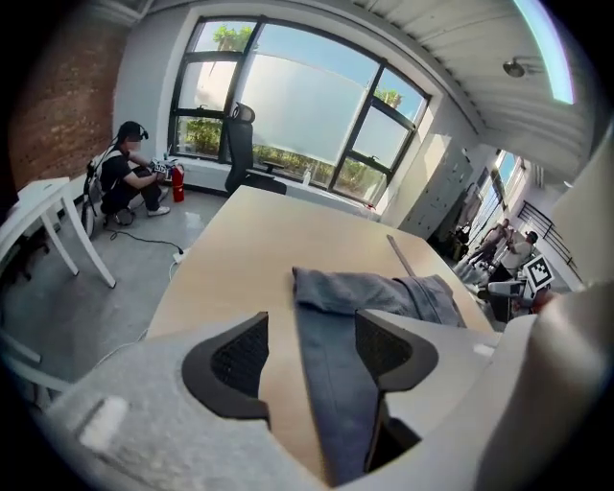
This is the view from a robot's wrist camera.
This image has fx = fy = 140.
the point at column 395, row 201 z-depth	193.8cm
the point at column 236, row 160 z-depth	103.0cm
the point at column 203, row 274 z-depth	18.7cm
the point at column 442, row 249 z-depth	234.6cm
